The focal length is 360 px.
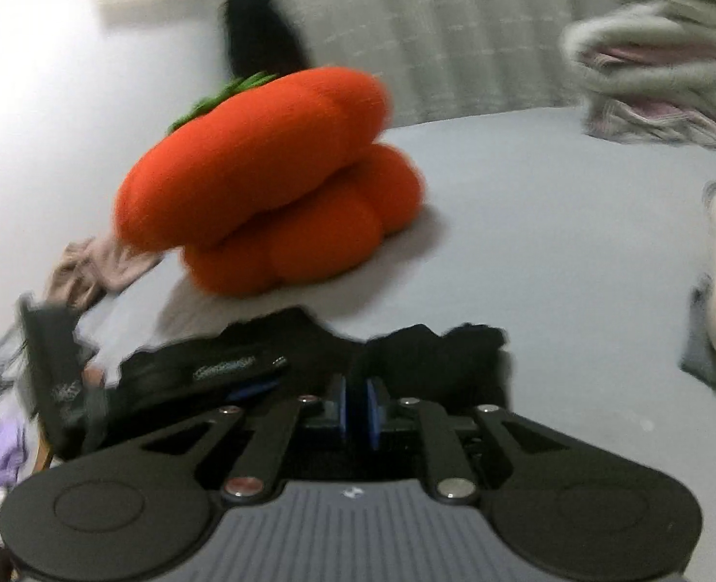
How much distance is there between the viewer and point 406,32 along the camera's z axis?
163.9 cm

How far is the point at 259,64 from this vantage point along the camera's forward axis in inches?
72.69

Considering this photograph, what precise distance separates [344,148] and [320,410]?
288 mm

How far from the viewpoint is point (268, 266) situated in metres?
0.37

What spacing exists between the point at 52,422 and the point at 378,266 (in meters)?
0.35

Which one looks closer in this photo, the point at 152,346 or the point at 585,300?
the point at 585,300

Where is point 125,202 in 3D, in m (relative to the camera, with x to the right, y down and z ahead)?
(-0.260, -0.101, 0.336)

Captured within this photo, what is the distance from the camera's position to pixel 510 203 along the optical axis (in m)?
0.44

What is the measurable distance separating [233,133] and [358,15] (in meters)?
2.03

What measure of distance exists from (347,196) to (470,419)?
33.5cm

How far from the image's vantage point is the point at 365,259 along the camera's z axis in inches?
15.56

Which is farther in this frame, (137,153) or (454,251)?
(137,153)

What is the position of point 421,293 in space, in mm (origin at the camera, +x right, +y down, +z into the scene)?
(61, 2, 344)

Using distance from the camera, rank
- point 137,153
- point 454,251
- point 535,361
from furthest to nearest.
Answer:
point 137,153
point 454,251
point 535,361

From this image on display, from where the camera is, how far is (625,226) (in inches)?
12.38

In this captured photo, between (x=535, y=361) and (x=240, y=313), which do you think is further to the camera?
(x=240, y=313)

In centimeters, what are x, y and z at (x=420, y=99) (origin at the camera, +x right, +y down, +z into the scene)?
(36.2, -110.7, 185.6)

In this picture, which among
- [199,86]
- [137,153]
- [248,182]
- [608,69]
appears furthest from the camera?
[199,86]

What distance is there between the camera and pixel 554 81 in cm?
147.0

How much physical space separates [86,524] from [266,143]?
0.970ft

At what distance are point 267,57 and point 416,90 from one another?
0.93 metres

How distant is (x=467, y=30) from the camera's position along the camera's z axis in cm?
150.2

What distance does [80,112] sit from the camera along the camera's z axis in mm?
1222
